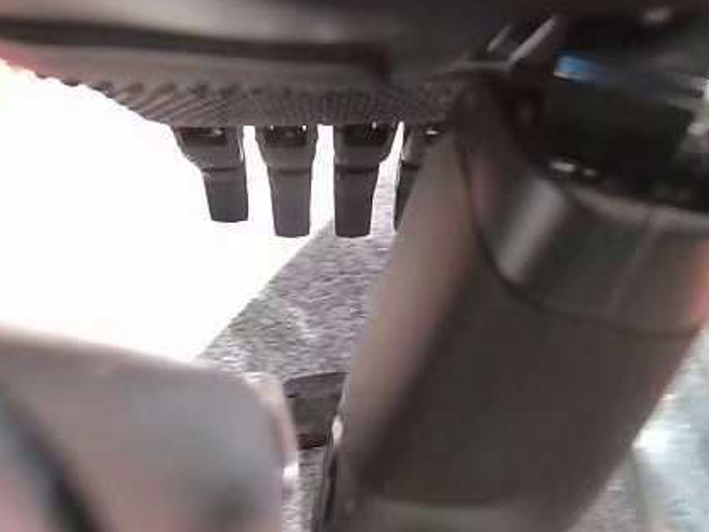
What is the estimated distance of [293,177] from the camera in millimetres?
139

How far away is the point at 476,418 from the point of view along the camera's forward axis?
0.074 metres

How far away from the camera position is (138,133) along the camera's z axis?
607mm

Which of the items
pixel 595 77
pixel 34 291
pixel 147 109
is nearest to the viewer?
pixel 595 77

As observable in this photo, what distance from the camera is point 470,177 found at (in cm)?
6.4

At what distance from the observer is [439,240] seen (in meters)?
0.069

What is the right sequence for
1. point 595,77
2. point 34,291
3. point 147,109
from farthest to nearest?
point 34,291 → point 147,109 → point 595,77

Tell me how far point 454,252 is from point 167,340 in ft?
1.804

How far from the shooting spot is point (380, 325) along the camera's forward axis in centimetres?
8.3

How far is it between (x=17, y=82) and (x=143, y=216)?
0.248 meters

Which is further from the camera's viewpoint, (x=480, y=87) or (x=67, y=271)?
(x=67, y=271)

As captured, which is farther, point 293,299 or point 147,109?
point 293,299

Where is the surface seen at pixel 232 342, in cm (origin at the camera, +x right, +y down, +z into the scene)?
(-13.6, 8.5, 56.3)

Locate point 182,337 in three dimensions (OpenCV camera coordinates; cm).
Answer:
(-19.2, 8.0, 56.3)

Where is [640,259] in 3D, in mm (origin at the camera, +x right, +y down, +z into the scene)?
(31, -1, 59)

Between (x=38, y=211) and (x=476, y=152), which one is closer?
(x=476, y=152)

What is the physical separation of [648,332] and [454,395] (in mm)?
25

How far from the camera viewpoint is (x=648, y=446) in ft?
1.826

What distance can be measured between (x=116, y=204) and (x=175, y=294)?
5.26 inches

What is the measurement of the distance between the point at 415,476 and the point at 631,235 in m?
0.048

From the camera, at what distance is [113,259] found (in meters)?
0.576

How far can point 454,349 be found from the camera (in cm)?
7.0
